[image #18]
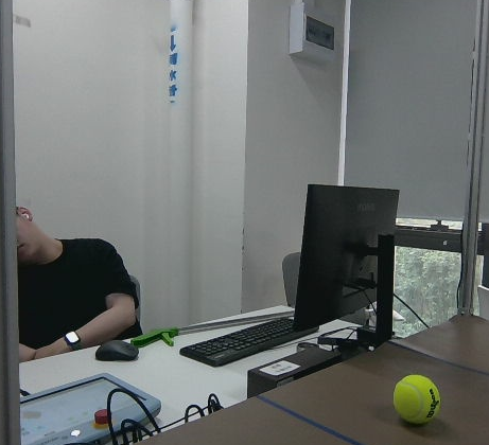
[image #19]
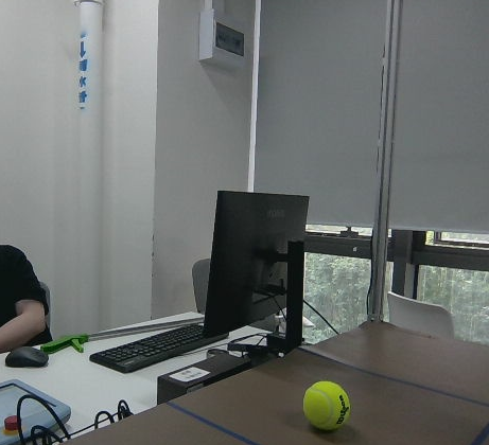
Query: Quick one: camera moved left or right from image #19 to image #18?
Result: left
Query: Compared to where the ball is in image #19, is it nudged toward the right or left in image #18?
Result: right
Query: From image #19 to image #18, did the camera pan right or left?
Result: left
